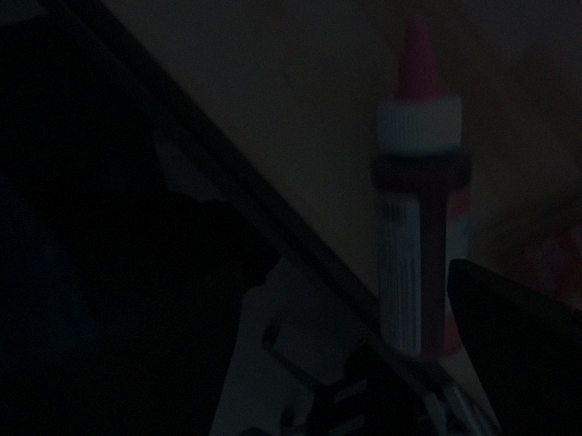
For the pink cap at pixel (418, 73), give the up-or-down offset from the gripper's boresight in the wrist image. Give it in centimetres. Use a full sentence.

In the gripper's own frame, the pink cap at pixel (418, 73)'s up/down displacement from the approach line is 5.5 cm up.

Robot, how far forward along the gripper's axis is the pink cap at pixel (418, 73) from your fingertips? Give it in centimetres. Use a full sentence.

For the fingertips to be even with the pink cap at pixel (418, 73), the arm must advance 3.8 cm.

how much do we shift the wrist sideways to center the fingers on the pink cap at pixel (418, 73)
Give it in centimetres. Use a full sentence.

To be in line with the pink cap at pixel (418, 73), the fingertips should slide 2.1 cm to the right.

